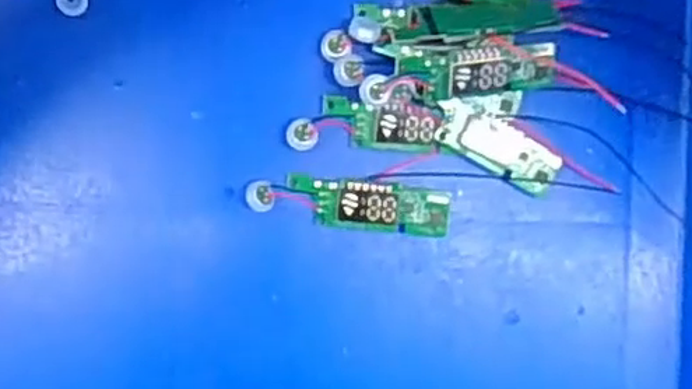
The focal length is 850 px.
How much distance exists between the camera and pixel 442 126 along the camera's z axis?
0.735 feet

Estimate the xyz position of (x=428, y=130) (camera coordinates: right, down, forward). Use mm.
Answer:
(21, -16, 224)

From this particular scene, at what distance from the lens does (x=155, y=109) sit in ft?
0.72

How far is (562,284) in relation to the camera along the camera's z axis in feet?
0.78

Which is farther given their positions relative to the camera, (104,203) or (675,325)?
(675,325)

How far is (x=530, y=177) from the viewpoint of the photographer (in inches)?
9.11

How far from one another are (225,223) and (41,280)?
50mm

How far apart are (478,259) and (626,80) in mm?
64

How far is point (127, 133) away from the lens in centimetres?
21.8

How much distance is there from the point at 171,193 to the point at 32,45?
53mm

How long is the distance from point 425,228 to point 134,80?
0.09 metres

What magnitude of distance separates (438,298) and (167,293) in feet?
0.24

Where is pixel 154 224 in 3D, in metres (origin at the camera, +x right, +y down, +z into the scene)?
(-0.050, 0.008, 0.218)

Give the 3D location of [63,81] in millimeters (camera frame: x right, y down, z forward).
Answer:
(-73, -29, 216)

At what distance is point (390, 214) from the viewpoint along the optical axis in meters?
0.22

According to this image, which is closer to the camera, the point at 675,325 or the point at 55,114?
the point at 55,114

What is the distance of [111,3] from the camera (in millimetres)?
216

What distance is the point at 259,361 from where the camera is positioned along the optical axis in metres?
0.22

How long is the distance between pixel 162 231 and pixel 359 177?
0.05 m

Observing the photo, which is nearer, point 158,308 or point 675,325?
point 158,308

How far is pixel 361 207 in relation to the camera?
221 mm
